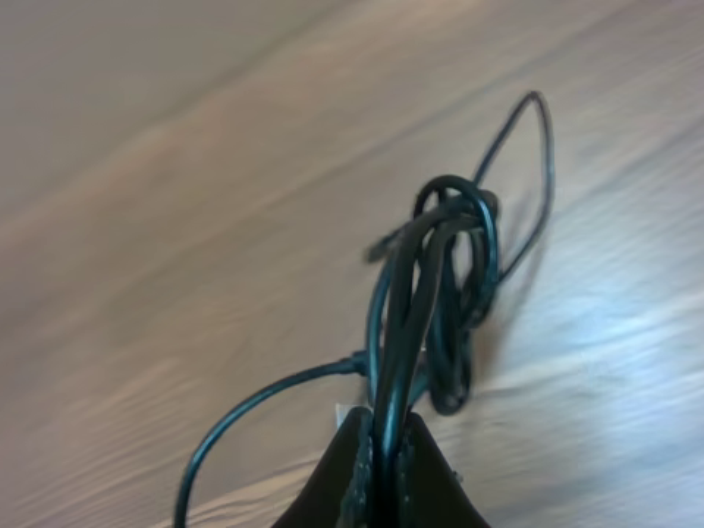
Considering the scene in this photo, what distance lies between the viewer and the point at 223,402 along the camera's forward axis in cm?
38.7

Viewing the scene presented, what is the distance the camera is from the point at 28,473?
450 millimetres

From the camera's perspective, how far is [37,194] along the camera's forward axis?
0.56 meters

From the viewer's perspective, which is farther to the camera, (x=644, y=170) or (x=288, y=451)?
(x=288, y=451)

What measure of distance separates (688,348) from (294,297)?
0.28m

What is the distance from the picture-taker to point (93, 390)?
0.45 meters

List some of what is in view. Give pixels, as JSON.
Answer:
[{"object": "cables", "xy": [433, 272]}]

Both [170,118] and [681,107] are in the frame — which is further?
[170,118]

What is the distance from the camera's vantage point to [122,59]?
0.45m

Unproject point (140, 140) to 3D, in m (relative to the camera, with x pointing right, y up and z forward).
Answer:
(-0.223, 0.131, 0.523)

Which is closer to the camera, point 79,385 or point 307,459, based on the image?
point 307,459

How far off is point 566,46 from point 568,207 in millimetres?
135

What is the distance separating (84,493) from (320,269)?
0.910 feet

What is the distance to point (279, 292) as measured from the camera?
15.59 inches

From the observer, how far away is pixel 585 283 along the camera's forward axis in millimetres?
301

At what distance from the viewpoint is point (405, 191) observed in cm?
37.4

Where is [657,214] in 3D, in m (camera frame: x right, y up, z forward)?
(0.200, 0.032, 0.294)

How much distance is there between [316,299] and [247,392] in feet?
0.30
